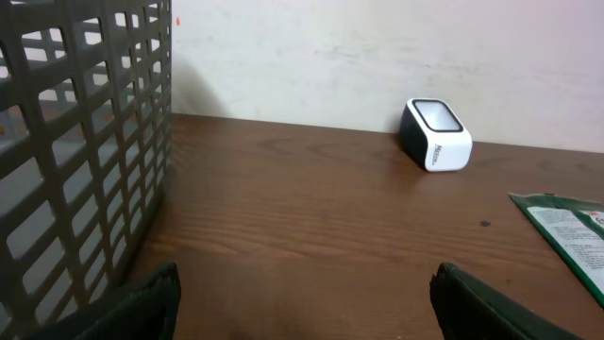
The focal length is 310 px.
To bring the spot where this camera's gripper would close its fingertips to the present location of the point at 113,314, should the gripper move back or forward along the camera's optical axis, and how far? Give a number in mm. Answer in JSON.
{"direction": "back", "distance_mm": 28}

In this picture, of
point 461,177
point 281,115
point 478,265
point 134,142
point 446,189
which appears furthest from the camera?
point 281,115

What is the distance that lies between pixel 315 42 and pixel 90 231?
462 mm

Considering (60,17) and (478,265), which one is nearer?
(60,17)

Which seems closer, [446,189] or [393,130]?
[446,189]

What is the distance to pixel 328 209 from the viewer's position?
39.6 centimetres

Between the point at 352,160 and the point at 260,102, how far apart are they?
8.33 inches

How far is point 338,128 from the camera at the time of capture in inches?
24.37

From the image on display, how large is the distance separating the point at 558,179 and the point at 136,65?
2.161 feet

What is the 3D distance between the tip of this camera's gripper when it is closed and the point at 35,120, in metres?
0.126

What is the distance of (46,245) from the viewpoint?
5.63 inches

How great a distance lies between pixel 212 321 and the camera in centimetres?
25.3

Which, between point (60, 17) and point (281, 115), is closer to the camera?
point (60, 17)

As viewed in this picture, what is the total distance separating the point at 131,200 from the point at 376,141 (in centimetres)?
44.2

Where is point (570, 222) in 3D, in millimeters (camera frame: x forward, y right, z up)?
(396, 348, -68)

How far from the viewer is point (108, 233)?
0.214 m

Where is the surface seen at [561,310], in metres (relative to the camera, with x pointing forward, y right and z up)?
(0.300, 0.254, -0.138)

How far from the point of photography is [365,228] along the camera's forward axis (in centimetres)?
37.3

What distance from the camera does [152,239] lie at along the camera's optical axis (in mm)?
320

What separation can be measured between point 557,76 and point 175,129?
2.353 feet

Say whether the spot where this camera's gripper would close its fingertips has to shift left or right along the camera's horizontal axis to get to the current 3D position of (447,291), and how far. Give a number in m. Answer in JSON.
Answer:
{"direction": "right", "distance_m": 0.041}

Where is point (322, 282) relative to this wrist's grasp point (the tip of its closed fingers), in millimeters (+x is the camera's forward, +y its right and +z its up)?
(203, 19, -75)

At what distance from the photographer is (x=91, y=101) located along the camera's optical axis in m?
0.169

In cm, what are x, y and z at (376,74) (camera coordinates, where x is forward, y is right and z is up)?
(56.4, 13.3, 17.8)

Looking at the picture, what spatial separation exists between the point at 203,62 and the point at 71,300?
464 mm

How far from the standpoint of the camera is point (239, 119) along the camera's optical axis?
0.604m

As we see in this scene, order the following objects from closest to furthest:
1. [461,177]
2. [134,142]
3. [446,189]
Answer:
[134,142], [446,189], [461,177]
